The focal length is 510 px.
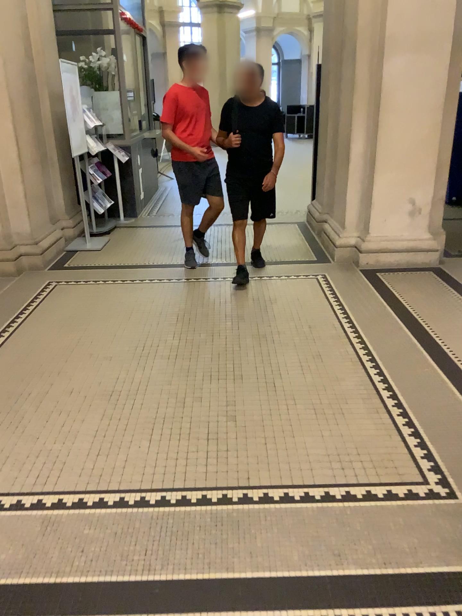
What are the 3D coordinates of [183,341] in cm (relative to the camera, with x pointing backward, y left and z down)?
(-327, 30, 26)

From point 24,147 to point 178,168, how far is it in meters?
1.38

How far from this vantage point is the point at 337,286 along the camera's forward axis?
4.16 metres

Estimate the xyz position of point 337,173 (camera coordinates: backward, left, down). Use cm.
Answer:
(-491, -103, -123)

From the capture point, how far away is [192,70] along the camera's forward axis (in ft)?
14.0

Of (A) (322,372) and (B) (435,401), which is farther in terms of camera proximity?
(A) (322,372)

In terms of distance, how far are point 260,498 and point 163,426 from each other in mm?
654

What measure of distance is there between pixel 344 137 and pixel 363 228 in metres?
0.85

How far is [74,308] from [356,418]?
231 centimetres

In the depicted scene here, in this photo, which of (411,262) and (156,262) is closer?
(411,262)

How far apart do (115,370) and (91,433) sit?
60 centimetres

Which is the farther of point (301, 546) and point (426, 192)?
point (426, 192)

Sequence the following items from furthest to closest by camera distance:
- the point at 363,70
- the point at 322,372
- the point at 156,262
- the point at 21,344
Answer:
the point at 156,262
the point at 363,70
the point at 21,344
the point at 322,372

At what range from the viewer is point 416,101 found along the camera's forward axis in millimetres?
4199

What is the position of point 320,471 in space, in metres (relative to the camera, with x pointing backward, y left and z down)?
(-2.10, -0.37, 0.70)

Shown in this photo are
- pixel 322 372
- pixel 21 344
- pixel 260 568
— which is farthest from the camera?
pixel 21 344

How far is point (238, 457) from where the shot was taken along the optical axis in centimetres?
221

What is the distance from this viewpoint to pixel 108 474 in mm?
2115

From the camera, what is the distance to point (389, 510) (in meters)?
1.89

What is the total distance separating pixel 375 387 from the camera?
2.71m

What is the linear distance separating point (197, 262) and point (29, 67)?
2333 millimetres

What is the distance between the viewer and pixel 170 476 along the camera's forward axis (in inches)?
82.6

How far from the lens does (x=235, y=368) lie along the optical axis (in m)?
2.94
